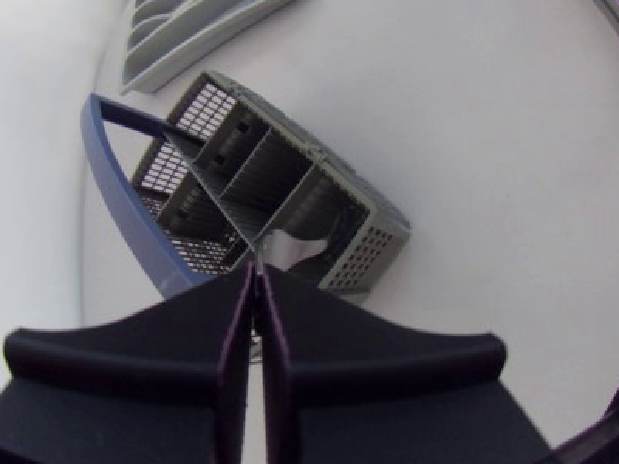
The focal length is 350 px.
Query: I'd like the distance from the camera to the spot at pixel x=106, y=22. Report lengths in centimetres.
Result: 75.2 centimeters
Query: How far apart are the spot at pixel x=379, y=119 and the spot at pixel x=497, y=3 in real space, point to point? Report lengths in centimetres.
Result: 18.9 centimeters
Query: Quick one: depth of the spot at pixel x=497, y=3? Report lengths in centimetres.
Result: 27.1 centimeters
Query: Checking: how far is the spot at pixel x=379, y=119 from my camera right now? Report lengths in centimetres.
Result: 32.8 centimeters
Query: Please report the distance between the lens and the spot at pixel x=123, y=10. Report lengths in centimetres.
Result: 82.1 centimeters
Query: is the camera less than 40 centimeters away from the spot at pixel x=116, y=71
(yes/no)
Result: No
